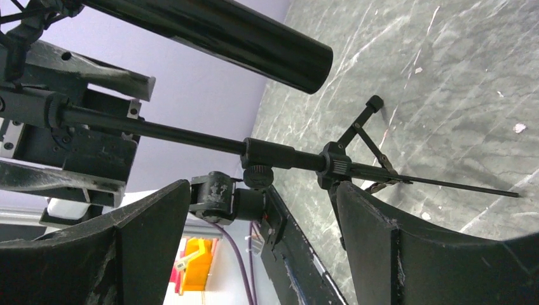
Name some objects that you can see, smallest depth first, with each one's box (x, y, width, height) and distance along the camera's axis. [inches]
black cylindrical tube: [83, 0, 250, 94]; 6.5 in
yellow plastic object: [180, 238, 32, 57]; 37.7 in

